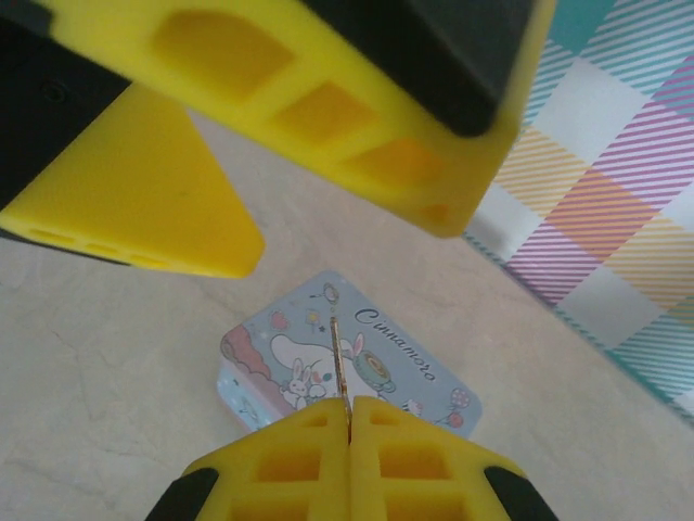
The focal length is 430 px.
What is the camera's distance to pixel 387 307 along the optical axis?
476 millimetres

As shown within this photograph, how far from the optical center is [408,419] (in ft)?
0.26

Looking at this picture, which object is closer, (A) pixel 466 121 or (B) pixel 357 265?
(A) pixel 466 121

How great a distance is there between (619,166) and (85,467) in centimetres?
58.9

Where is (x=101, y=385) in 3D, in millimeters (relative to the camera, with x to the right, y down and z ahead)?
(-186, 96, 328)

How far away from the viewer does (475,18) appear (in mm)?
35

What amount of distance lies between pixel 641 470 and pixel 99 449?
0.51 m

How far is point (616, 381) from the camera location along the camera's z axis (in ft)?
1.68

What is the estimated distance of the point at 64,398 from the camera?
0.31m

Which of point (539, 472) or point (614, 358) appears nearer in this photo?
point (539, 472)

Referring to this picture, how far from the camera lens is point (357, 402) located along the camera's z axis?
0.287 feet

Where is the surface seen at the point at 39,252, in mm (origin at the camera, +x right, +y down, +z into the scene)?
(-277, -9, 387)

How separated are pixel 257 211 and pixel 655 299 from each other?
0.49 m

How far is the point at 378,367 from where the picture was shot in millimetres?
327

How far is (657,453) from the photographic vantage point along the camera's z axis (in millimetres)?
457

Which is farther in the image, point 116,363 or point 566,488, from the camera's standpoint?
point 566,488

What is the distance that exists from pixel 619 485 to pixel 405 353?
0.27m
